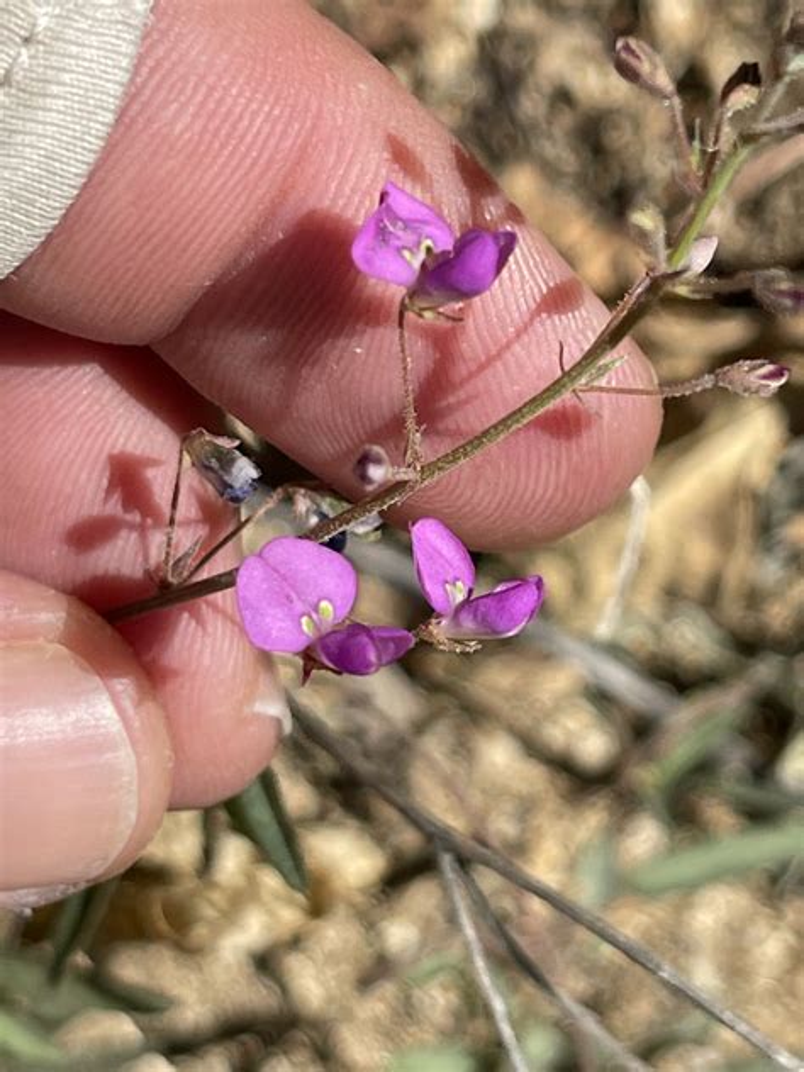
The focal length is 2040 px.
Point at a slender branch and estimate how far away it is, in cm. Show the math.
Position in the image: (499, 426)
Edge pixels: (107, 619), (748, 151)
Span in the image = √((748 − 107)² + (619 − 151)²) = 794 px
Actual span ≈ 4.3 cm
Distance = focal length × actual span / span in the image = 2040 × 4.3 / 794 = 11.0 cm
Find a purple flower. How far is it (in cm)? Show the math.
Position in the image: (311, 608)
Edge pixels: (243, 562), (390, 662)
Span in the image = √((390 − 243)² + (662 − 562)²) = 178 px
Actual span ≈ 1.0 cm
Distance = focal length × actual span / span in the image = 2040 × 1.0 / 178 = 11.5 cm
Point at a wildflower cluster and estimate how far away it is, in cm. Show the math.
Position in the image: (328, 592)
Edge pixels: (240, 606), (541, 599)
Span in the image = √((541 − 240)² + (606 − 599)²) = 301 px
Actual span ≈ 1.7 cm
Distance = focal length × actual span / span in the image = 2040 × 1.7 / 301 = 11.5 cm
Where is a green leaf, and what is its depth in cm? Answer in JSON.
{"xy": [268, 828], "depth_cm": 14.8}
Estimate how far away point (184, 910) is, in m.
0.175
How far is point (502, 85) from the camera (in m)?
0.191
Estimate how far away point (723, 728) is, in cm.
18.6
